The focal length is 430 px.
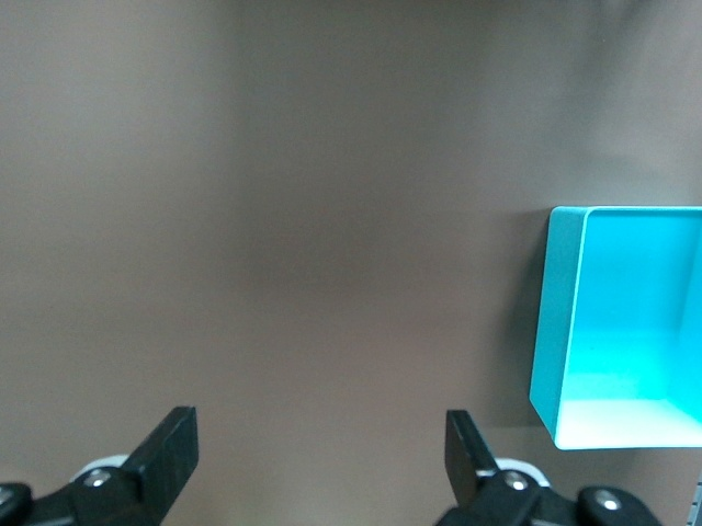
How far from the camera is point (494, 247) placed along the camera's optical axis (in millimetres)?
545

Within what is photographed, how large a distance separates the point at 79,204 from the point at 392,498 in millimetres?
589

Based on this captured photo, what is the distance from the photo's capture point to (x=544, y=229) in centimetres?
54.2

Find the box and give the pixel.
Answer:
[559, 318]

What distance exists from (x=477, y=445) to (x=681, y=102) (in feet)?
1.91

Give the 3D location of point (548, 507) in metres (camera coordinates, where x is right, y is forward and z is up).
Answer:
(0.046, 0.099, -0.058)

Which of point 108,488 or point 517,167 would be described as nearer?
point 108,488

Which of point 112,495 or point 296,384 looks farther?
point 296,384

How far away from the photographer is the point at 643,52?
1.622 feet

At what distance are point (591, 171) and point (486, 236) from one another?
0.15 m

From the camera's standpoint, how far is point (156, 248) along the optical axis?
20.87 inches

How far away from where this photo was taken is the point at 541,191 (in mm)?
530

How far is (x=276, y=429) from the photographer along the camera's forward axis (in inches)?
23.55

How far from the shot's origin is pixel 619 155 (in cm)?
52.2

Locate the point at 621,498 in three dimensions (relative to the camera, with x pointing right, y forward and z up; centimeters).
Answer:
(6.1, 9.5, -5.3)

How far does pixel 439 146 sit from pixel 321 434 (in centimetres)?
42.2

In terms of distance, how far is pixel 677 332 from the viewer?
574 millimetres
